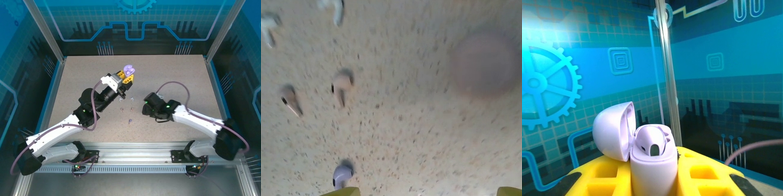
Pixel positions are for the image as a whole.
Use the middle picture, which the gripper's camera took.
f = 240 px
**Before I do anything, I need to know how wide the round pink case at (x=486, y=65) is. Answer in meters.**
0.053 m

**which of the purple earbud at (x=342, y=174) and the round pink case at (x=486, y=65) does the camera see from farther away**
the purple earbud

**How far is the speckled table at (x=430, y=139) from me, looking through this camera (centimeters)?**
19.5 cm

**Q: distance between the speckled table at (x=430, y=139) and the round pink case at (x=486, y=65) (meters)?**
0.074 m

